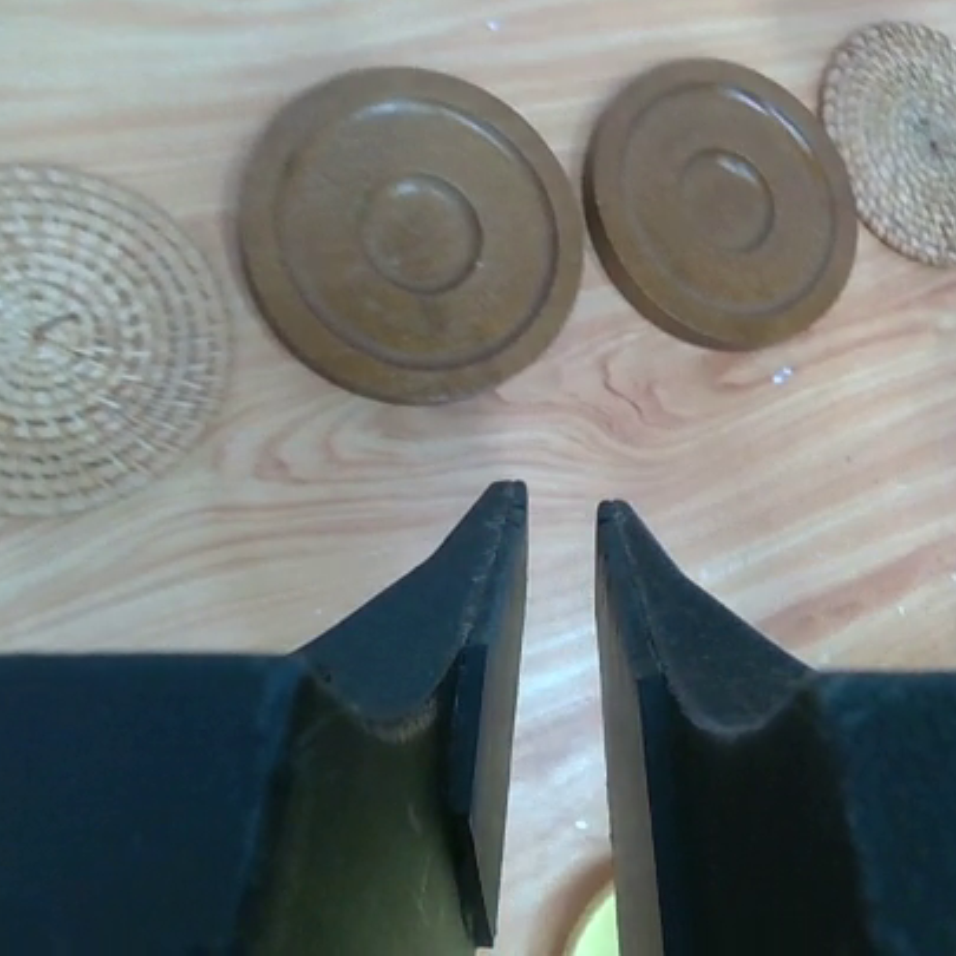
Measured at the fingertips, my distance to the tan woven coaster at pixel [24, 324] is 18.1 cm.
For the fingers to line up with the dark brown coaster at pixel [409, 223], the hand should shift 5.1 cm left.
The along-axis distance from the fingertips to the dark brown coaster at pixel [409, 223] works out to 14.8 cm.
